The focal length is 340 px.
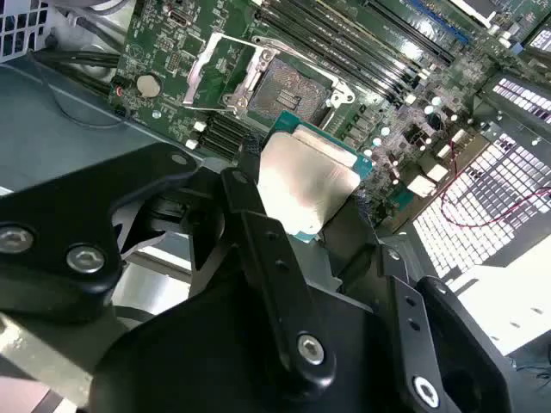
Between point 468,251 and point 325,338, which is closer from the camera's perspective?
point 325,338

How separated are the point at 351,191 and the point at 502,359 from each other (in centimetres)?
7.9

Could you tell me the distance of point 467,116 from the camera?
31.1 centimetres

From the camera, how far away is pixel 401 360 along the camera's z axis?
7.1cm

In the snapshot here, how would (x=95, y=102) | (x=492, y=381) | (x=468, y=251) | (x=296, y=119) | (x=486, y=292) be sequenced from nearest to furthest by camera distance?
1. (x=492, y=381)
2. (x=296, y=119)
3. (x=486, y=292)
4. (x=468, y=251)
5. (x=95, y=102)

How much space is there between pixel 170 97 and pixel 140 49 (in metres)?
0.04

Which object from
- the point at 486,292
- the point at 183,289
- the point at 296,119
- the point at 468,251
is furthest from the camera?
the point at 183,289

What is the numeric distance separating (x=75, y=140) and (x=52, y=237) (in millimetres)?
240

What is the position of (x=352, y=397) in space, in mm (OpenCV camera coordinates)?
(15, 37, 65)

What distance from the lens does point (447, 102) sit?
30.5 centimetres

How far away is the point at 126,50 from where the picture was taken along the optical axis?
0.938ft

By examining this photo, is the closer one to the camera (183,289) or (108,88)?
(108,88)

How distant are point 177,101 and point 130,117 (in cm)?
4.8

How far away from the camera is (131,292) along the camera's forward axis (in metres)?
0.38

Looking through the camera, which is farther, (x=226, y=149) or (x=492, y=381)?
(x=226, y=149)

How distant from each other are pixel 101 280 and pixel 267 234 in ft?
0.13

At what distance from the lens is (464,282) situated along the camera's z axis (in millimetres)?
249

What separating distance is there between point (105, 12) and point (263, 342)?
1.046 ft

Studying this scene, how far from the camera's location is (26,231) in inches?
2.35

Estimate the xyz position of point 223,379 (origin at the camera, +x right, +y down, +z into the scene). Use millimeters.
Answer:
(-8, 29, 57)

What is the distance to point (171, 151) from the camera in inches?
4.12

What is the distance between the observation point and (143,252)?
21.4 cm

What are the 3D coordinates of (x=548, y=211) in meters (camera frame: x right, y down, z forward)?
(0.181, 0.004, 0.222)
